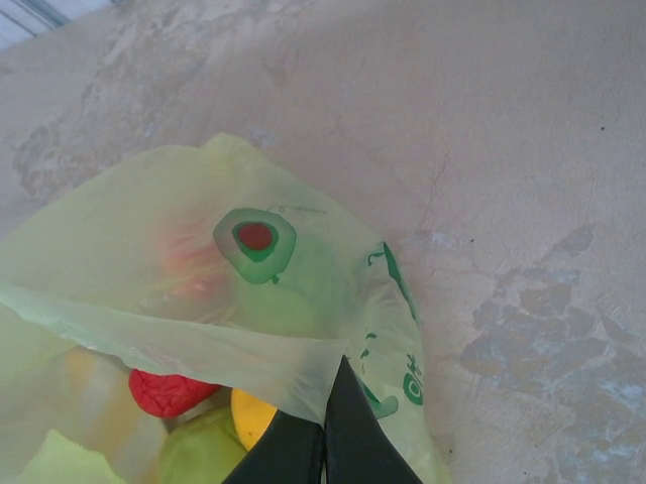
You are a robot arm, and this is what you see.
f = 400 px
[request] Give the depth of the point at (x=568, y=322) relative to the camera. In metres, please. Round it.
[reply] 0.24 m.
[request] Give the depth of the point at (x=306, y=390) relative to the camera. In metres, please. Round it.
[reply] 0.08 m.
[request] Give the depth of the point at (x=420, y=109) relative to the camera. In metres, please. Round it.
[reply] 0.29 m.
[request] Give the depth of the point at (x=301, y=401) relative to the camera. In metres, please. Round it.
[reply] 0.07 m.
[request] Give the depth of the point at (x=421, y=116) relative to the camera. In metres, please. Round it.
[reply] 0.29 m.
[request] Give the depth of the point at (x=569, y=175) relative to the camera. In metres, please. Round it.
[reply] 0.25 m.
